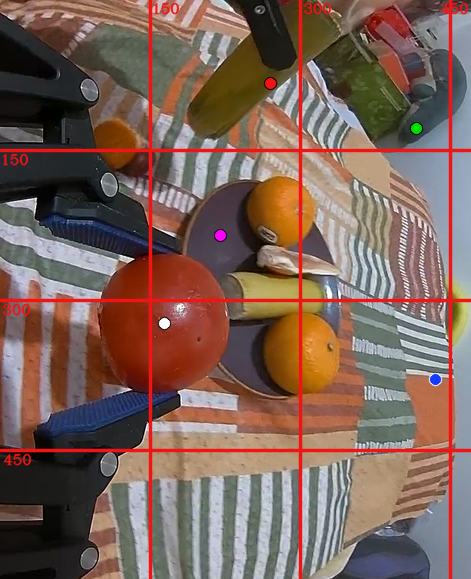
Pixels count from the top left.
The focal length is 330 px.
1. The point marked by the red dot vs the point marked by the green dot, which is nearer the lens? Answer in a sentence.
In this photo, of the point marked by the red dot and the point marked by the green dot, the one closer to the camera is the point marked by the red dot.
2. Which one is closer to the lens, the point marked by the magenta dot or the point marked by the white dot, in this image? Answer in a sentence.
Weighing the point marked by the magenta dot against the point marked by the white dot for camera distance, the nearer is the point marked by the white dot.
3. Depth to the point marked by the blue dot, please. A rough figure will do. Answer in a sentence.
In camera coordinates, the point marked by the blue dot has a depth of 464 millimetres.
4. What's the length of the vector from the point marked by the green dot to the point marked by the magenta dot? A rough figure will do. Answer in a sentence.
The distance from the point marked by the green dot to the point marked by the magenta dot is 1566 millimetres.
